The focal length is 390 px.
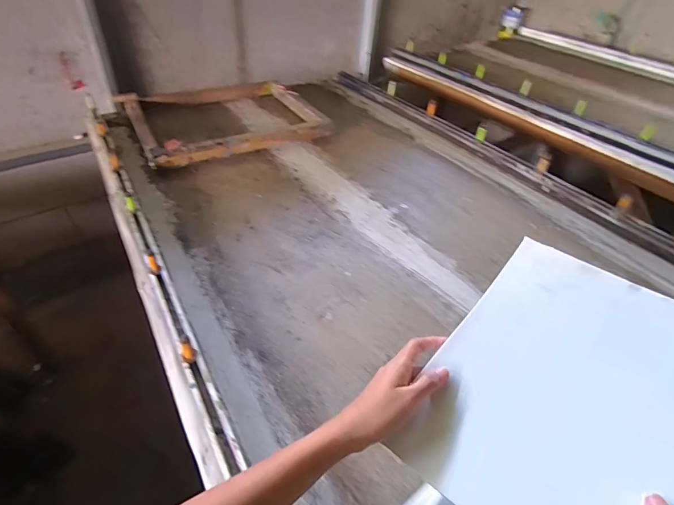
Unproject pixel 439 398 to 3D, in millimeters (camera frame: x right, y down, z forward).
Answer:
(94, 137, 377)

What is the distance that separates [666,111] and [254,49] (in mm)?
1505

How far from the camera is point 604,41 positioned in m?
2.143

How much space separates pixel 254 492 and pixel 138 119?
3.514 feet

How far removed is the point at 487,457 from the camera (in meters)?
0.346

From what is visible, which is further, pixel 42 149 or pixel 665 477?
pixel 42 149

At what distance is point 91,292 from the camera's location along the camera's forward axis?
1723 mm

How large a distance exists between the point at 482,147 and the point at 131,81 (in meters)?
1.315

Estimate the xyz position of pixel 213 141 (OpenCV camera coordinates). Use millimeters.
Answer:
(-319, -285, 964)

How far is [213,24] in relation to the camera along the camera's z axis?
1.516m

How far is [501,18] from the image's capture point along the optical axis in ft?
8.025

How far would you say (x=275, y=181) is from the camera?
3.006 ft

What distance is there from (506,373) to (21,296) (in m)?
1.799

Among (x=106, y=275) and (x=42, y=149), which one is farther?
(x=106, y=275)

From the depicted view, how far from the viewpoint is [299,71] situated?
5.710 feet

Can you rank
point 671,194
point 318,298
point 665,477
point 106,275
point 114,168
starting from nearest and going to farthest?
point 665,477 → point 318,298 → point 114,168 → point 671,194 → point 106,275

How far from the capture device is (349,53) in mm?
2006

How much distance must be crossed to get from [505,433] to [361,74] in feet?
6.545

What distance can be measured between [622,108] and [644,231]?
2.673 feet

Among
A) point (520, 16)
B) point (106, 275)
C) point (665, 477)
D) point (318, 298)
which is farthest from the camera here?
point (520, 16)

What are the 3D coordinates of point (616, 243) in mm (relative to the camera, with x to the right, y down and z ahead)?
(549, -19, 835)

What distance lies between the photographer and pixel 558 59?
1.792 metres

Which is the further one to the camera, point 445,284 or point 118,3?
point 118,3
